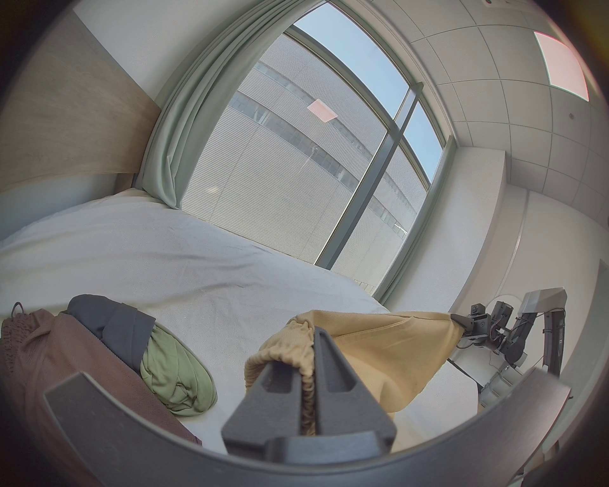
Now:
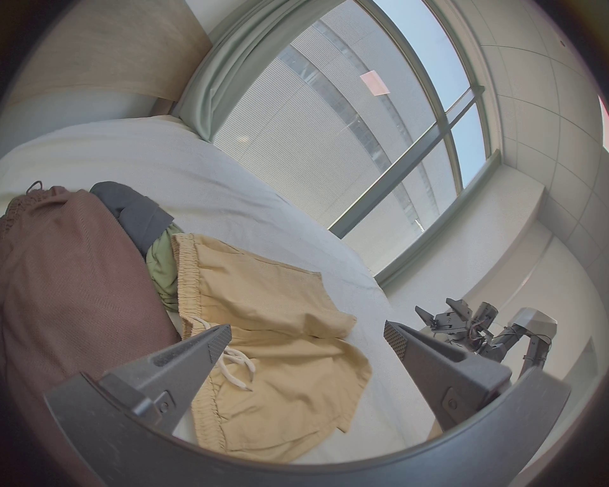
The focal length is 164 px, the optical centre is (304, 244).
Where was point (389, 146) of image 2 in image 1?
[350, 164]
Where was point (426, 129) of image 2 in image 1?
[381, 140]
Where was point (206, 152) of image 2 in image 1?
[174, 222]
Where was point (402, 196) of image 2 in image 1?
[376, 206]
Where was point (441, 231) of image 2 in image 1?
[423, 228]
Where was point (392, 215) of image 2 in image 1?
[373, 229]
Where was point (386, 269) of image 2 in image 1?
[383, 282]
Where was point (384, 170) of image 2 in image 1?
[353, 187]
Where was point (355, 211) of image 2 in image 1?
[336, 237]
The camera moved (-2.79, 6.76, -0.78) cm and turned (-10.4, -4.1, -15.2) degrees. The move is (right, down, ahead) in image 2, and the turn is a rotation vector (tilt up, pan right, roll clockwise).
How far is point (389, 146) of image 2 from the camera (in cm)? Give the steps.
Match in image 1: (350, 164)
Lens distortion: too large to triangulate
Estimated depth ≈ 123.3 cm
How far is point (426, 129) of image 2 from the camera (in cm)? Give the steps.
Match in image 1: (381, 140)
Lens distortion: too large to triangulate
Estimated depth ≈ 116.3 cm
